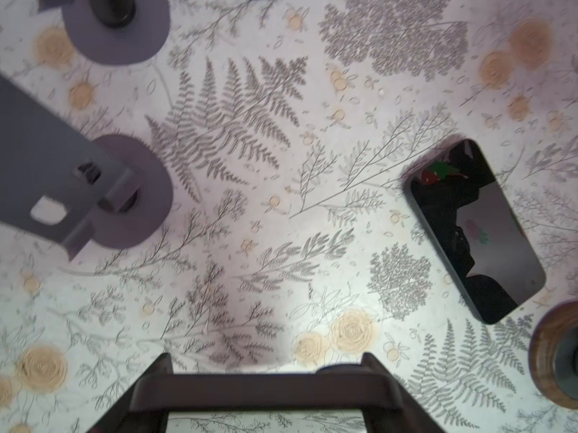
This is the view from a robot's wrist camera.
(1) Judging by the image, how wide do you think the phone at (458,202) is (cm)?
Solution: 7.4
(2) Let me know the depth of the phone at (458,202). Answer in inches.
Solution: 8.3
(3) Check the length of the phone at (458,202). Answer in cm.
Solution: 14.6
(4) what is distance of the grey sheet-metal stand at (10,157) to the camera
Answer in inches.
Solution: 4.4
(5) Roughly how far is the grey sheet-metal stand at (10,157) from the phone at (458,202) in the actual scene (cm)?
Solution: 30.1
